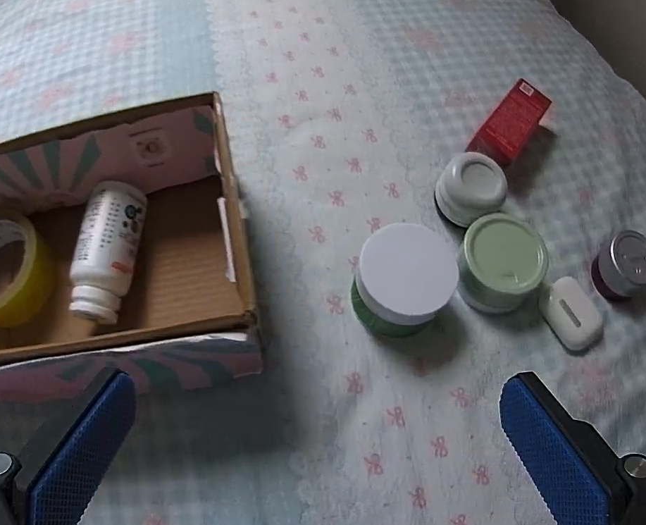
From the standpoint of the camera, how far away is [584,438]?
75mm

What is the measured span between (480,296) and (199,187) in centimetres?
24.4

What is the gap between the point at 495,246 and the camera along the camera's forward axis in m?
0.30

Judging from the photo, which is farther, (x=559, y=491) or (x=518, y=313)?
(x=518, y=313)

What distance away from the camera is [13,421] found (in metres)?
0.27

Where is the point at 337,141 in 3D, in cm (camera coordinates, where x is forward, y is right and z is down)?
(38.1, 1.3, -10.9)

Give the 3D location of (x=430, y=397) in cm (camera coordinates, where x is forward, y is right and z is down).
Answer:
(29.0, 7.6, 9.5)

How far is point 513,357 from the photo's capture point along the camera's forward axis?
0.30 m

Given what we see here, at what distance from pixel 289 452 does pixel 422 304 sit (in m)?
0.13

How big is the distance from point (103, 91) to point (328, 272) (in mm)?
318

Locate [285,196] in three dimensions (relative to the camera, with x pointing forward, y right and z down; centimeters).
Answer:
(35.9, -3.1, -5.5)

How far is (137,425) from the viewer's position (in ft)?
0.91

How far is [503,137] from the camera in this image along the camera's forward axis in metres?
0.34

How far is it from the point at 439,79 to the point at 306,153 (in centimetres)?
17.2

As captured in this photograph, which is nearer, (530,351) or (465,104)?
(530,351)

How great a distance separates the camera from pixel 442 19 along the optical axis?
0.46 m

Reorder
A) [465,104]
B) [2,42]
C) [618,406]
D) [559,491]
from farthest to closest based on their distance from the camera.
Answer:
1. [2,42]
2. [465,104]
3. [618,406]
4. [559,491]

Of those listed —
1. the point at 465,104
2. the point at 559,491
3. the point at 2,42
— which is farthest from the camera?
the point at 2,42

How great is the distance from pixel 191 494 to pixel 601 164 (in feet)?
1.56

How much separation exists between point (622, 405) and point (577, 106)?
322mm

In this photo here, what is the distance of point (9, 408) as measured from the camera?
271 millimetres

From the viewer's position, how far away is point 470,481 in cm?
26.2

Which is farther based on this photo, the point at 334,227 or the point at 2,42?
the point at 2,42
